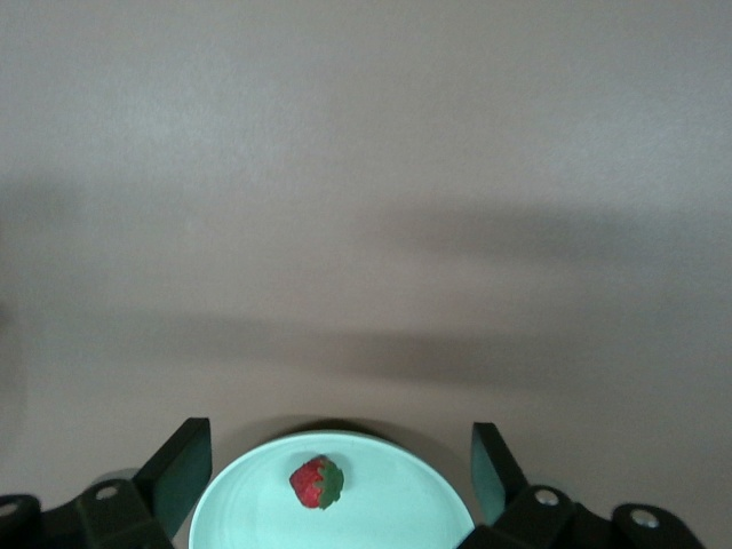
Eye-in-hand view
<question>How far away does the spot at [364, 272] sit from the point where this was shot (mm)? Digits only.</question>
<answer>281</answer>
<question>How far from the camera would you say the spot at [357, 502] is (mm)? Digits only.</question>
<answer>314</answer>
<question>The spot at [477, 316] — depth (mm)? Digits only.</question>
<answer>285</answer>
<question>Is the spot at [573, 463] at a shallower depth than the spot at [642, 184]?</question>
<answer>no</answer>
